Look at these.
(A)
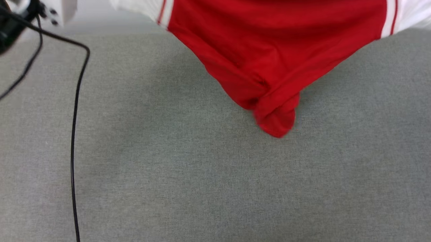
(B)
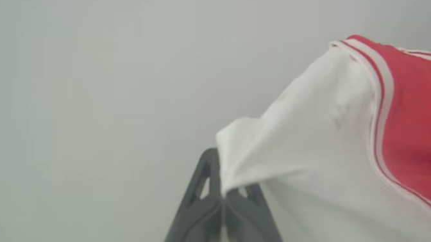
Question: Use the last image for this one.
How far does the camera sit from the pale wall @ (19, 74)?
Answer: That's 36.7cm.

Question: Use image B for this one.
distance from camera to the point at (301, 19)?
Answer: I'd estimate 42.3cm.

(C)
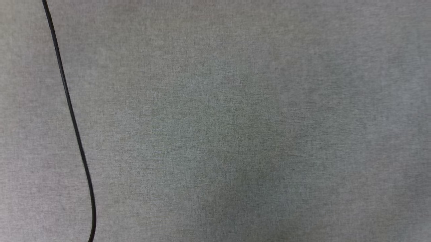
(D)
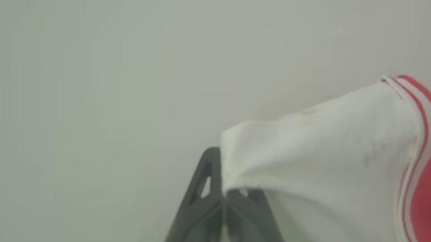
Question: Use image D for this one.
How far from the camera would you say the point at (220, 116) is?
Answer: It's roughly 25.7cm from the lens.

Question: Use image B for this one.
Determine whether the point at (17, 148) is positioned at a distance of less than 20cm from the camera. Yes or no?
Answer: No.

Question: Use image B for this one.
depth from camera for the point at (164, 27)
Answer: 38.8cm, roughly.

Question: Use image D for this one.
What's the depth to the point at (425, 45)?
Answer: I'd say 26.2cm.

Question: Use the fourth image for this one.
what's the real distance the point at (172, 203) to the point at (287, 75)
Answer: The distance is about 14.5cm.

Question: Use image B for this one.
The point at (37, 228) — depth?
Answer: About 42.8cm.

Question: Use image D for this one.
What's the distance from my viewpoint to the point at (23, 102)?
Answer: It's roughly 23.8cm from the lens.

